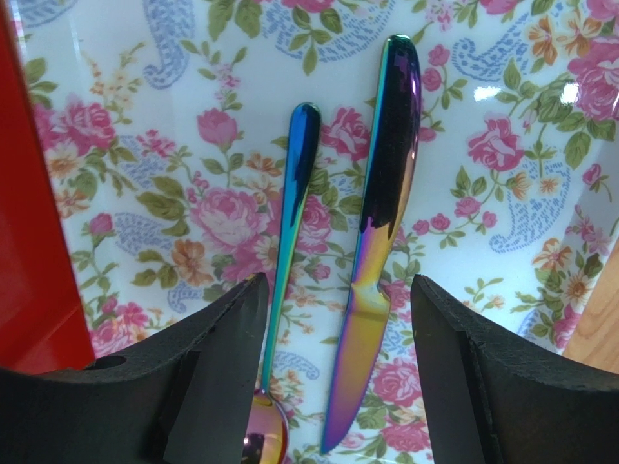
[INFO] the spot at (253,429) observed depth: 21.5 centimetres.
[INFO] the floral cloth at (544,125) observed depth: 13.8 centimetres.
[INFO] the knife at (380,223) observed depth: 15.8 centimetres.
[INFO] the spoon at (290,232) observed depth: 17.4 centimetres.
